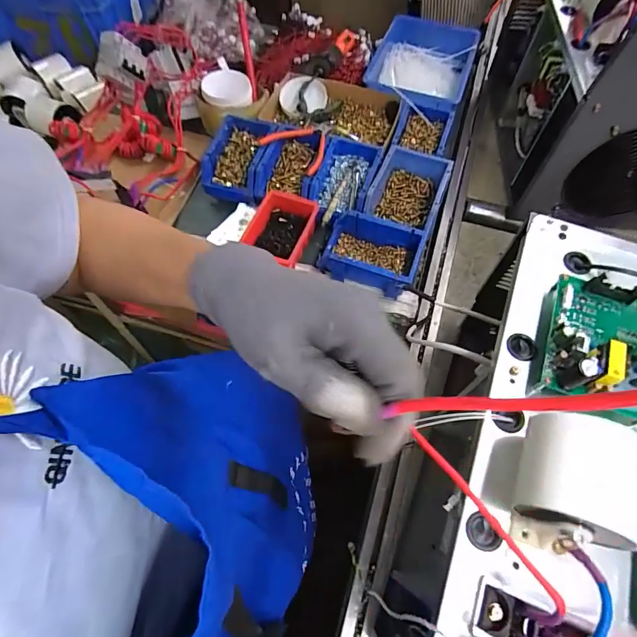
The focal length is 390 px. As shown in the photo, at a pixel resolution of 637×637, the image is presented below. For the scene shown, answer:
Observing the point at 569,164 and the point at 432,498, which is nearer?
the point at 432,498

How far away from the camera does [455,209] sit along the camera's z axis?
0.80 m

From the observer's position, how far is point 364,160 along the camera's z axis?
2.493 ft

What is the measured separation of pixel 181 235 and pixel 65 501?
171mm

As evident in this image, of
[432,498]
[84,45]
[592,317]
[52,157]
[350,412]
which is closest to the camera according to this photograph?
[350,412]

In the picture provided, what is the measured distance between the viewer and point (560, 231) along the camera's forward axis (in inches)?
17.38

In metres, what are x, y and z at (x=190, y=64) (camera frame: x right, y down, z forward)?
(-0.273, -0.545, 0.876)

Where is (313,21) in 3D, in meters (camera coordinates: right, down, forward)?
(-0.008, -0.767, 1.043)

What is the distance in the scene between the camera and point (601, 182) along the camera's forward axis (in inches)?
26.22

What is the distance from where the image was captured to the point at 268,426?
50.2cm

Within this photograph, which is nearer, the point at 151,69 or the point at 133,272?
the point at 133,272

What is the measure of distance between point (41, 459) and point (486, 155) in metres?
1.06

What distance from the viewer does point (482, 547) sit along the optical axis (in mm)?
293

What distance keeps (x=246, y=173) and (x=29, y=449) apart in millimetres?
654

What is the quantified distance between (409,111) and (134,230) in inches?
27.68

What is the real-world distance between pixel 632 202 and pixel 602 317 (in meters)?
0.49

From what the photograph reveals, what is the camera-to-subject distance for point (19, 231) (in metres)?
0.24

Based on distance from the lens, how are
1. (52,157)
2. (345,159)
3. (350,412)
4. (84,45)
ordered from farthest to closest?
1. (84,45)
2. (345,159)
3. (52,157)
4. (350,412)

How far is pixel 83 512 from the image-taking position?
195 mm

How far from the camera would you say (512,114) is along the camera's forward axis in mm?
884

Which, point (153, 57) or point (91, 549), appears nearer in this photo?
point (91, 549)

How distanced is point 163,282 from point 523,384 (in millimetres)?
326

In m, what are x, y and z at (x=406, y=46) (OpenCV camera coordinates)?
(0.214, -0.644, 0.944)
